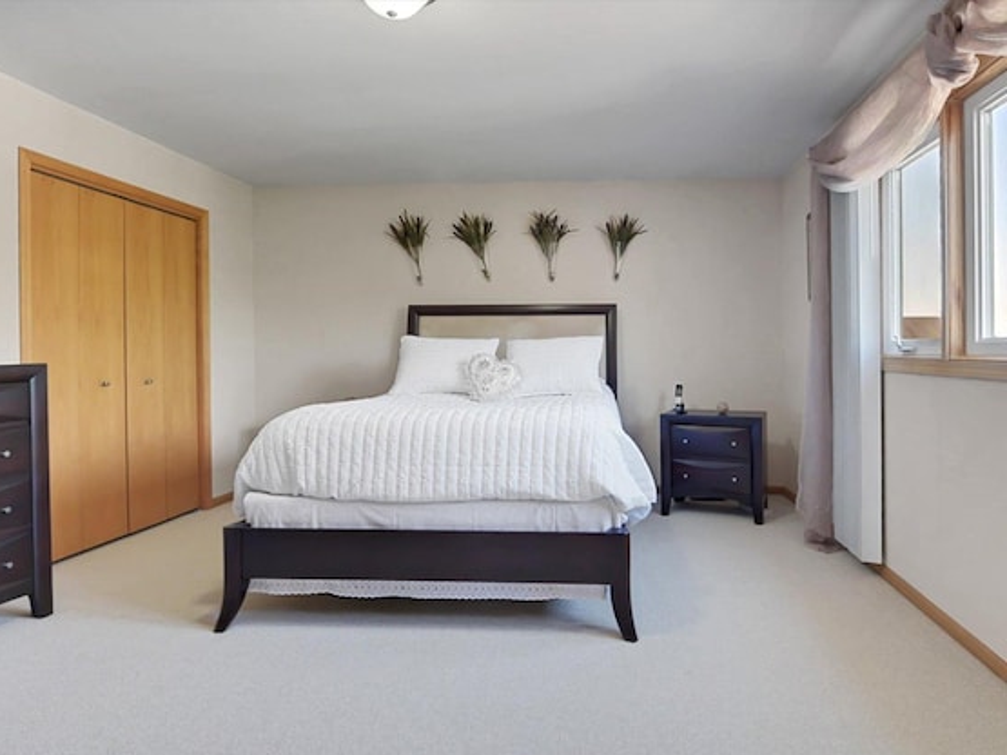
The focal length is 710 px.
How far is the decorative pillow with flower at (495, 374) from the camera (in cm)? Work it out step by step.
Edge pixels: (465, 377), (520, 377)
True size ≈ 30.8 cm
Apparent size = 520 - 465 = 55 px
Depth = focal length · true size / apparent size = 710 · 30.8 / 55 = 397.6 cm
